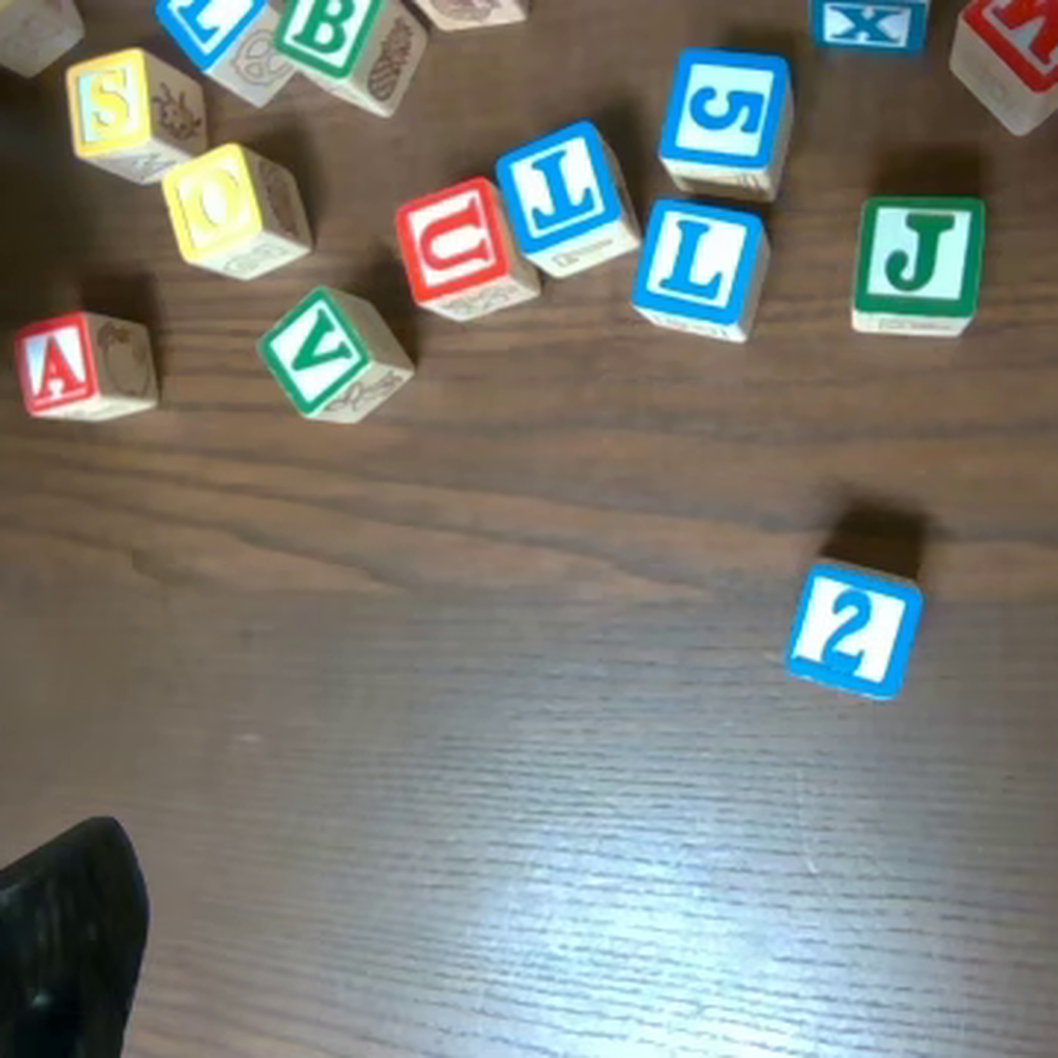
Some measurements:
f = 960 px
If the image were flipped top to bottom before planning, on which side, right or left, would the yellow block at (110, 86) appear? Left
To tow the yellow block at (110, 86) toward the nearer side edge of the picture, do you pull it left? Yes
